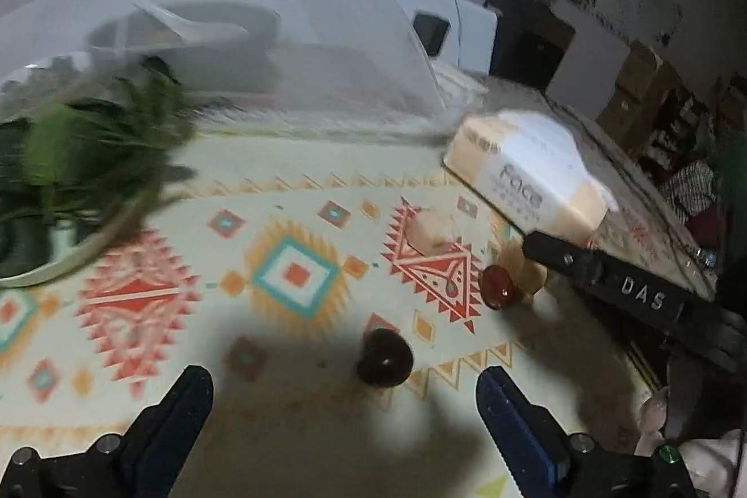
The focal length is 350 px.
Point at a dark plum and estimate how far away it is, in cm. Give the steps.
Location: (384, 357)
Edge pixels: (378, 388), (393, 331)
Span in pixels = √((393 − 378)² + (388 − 331)²) = 59 px
Physical span ≈ 2.8 cm
Distance = focal length × physical span / span in pixels = 350 × 2.8 / 59 = 16.6 cm
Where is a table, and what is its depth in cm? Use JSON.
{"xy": [292, 482], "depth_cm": 13.0}
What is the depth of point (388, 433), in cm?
15.2
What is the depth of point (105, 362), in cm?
13.9
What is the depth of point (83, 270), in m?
0.162
